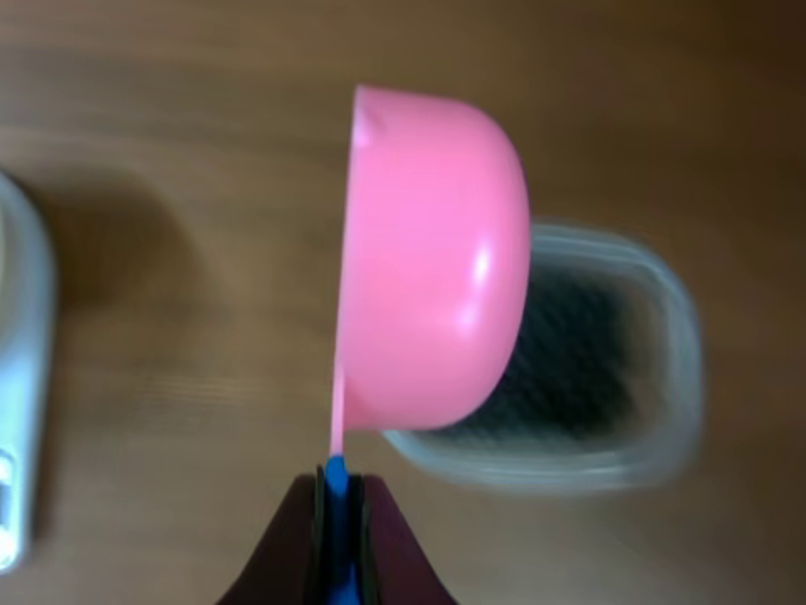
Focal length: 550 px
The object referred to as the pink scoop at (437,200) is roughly 6.2 centimetres long.
